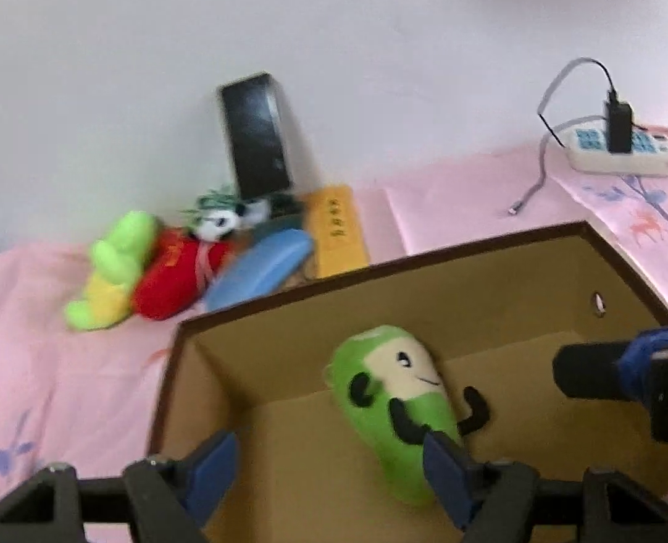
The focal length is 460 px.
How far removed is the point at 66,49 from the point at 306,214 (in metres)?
0.431

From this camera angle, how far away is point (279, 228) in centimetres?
61.2

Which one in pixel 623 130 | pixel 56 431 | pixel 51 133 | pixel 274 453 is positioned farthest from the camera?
pixel 51 133

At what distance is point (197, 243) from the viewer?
1.918 ft

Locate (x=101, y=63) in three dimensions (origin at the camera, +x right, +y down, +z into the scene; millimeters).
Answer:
(-318, -297, 534)

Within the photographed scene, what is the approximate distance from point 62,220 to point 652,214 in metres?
0.855

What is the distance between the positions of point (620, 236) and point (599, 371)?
41.1 centimetres

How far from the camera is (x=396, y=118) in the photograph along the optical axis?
2.055ft

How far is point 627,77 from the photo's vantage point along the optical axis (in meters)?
0.587

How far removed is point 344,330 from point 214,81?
41.4 cm

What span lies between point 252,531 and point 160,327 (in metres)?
0.318

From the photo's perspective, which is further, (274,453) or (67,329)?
(67,329)

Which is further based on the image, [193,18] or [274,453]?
[193,18]

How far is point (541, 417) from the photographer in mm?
311

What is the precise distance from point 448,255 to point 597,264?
115 mm

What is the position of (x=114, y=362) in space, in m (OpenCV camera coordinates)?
(-0.266, 0.104, 0.504)

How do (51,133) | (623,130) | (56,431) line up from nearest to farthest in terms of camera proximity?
(56,431)
(623,130)
(51,133)

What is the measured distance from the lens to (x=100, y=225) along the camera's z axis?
67.2 centimetres

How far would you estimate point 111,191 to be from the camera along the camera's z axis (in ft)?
2.109

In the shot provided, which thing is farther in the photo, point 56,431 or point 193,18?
point 193,18

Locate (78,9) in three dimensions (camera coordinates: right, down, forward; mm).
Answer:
(-344, -370, 482)

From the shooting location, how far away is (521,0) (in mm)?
527

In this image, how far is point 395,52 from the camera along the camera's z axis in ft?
1.875
